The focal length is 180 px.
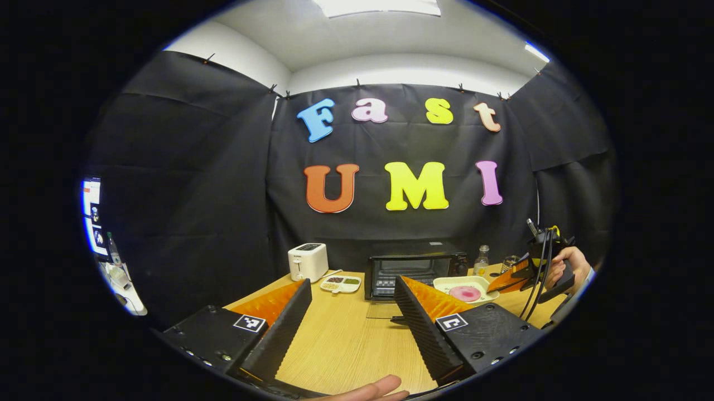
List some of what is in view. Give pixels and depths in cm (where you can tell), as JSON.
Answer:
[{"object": "white toaster", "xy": [308, 262], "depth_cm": 65.8}, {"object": "black oven", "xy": [415, 267], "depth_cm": 69.2}, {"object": "white tray", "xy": [446, 283]}, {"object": "wooden table", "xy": [345, 345]}, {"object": "bottle", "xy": [481, 260], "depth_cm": 51.7}, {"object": "small divided dish", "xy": [341, 283], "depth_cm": 66.2}]

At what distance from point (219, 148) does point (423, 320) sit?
3.446 feet

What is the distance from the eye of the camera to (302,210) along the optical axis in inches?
38.08

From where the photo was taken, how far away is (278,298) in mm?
100

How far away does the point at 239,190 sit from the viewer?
0.803m

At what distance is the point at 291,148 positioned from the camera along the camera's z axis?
0.996 meters

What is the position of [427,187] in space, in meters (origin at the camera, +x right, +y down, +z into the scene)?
(0.390, -0.102, 0.907)

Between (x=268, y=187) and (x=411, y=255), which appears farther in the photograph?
(x=268, y=187)

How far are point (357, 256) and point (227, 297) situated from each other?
2.531 feet

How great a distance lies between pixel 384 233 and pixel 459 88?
1.401m

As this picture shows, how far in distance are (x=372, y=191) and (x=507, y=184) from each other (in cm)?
83.8

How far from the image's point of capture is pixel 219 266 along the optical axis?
2.104 ft

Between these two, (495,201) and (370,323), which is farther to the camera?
(495,201)

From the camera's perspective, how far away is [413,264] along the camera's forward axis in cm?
69.4

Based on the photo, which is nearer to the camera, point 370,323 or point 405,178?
point 370,323

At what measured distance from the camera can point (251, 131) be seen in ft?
2.845

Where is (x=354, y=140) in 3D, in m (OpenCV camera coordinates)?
(-0.003, -0.431, 0.997)

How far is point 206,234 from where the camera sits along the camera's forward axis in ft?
2.013
